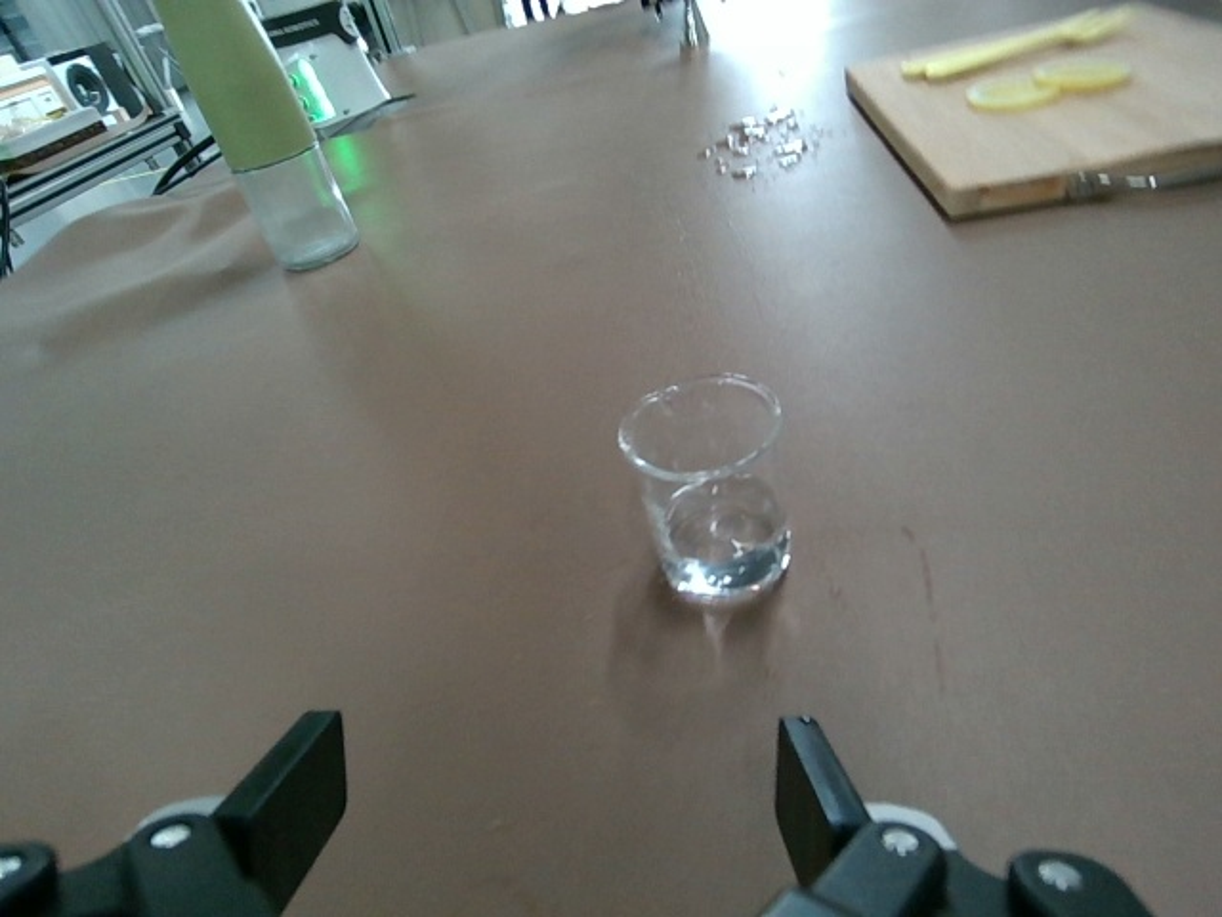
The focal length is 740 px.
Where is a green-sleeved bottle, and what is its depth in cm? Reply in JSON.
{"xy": [262, 123], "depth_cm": 54.2}
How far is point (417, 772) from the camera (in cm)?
21.6
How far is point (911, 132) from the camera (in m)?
0.494
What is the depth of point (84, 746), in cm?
25.1
